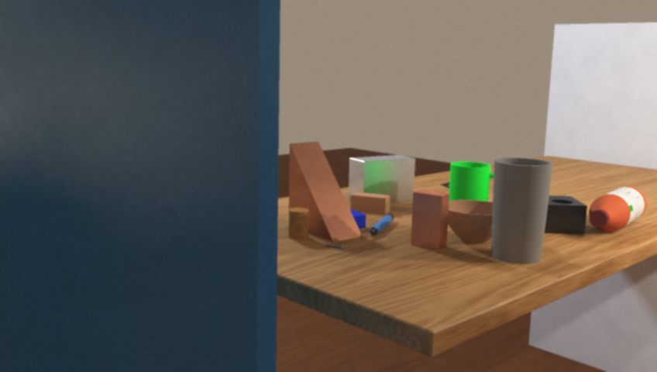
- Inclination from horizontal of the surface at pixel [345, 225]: 48 degrees
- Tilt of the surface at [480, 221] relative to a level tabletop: 70 degrees
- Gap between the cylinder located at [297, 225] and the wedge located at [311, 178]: 1.5 cm
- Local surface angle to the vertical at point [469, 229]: 34 degrees
